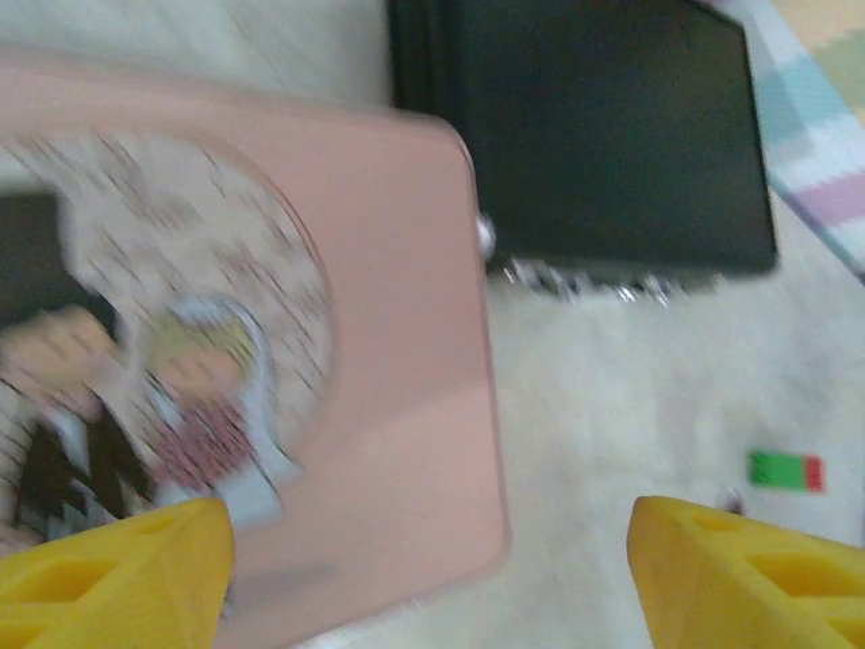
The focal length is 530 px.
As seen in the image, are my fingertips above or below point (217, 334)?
The fingertips appear below point (217, 334) in the image.
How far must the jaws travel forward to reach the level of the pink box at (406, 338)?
About 0.103 metres, forward only.
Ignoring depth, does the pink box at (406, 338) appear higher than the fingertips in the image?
Yes.
